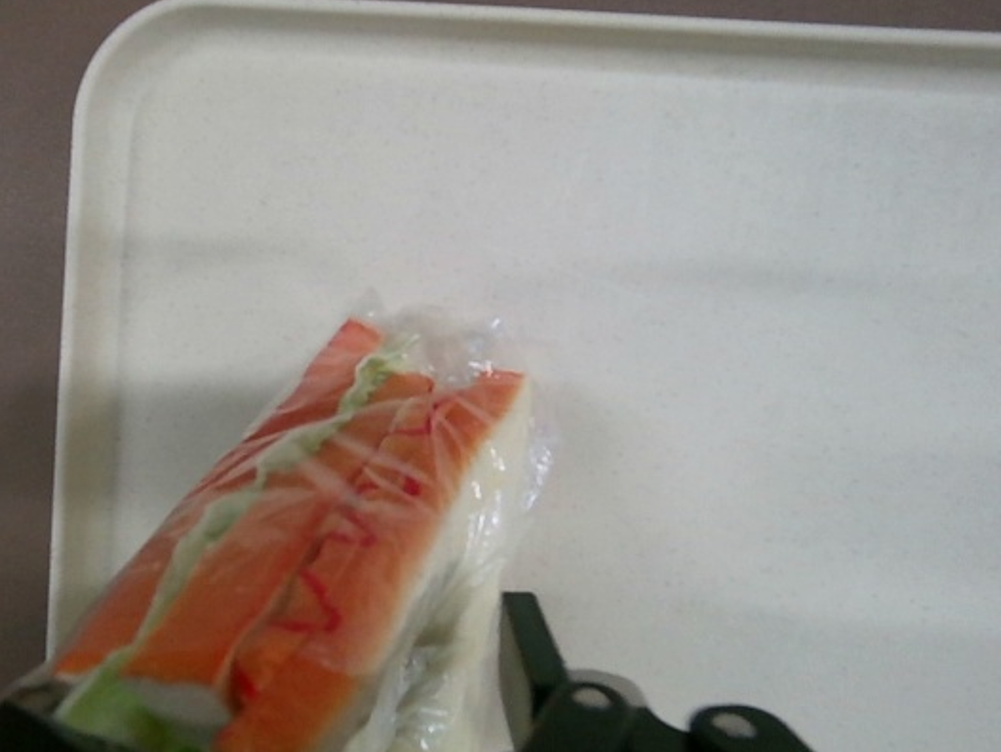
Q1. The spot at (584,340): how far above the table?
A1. approximately 0.0 centimetres

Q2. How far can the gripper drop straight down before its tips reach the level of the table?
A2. approximately 4.0 centimetres

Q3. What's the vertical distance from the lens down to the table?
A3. approximately 19.7 centimetres

